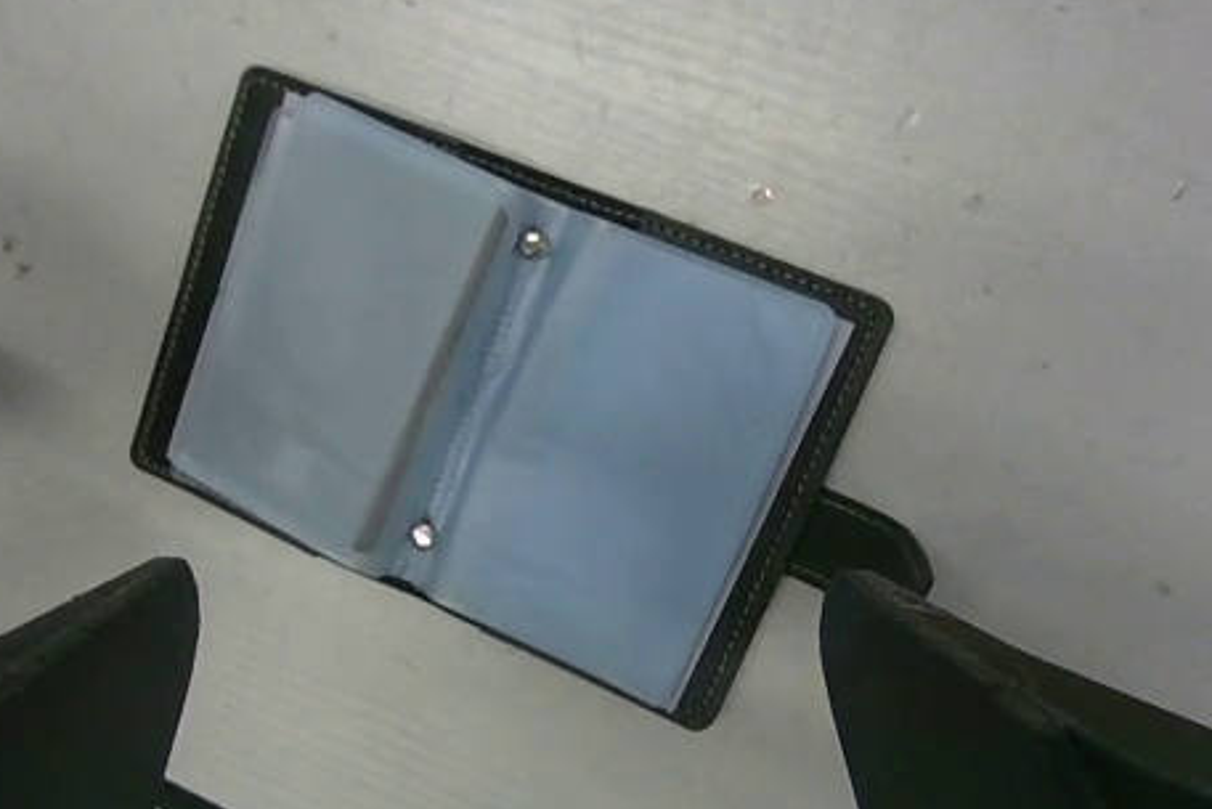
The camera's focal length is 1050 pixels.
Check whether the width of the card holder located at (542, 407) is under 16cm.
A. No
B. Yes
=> B.
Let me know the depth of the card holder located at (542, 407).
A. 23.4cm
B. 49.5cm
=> A.
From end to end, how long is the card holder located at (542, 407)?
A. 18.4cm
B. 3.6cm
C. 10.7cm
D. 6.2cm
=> A.
